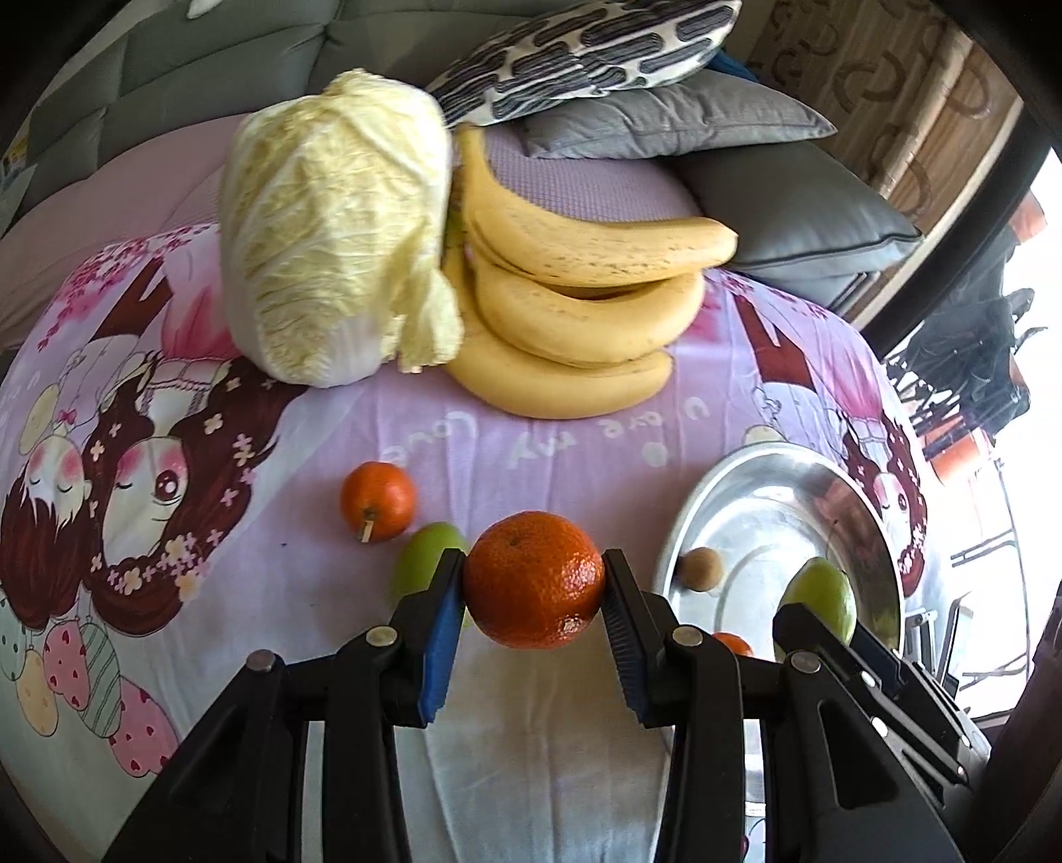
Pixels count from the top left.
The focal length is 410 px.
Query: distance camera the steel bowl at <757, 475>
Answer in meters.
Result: 0.233 meters
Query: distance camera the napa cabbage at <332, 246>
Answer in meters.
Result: 0.117 meters
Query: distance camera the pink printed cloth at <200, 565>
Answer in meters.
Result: 0.160 meters
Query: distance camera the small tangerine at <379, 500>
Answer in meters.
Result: 0.172 meters
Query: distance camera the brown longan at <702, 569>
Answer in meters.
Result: 0.198 meters
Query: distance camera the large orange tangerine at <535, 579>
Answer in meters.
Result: 0.099 meters
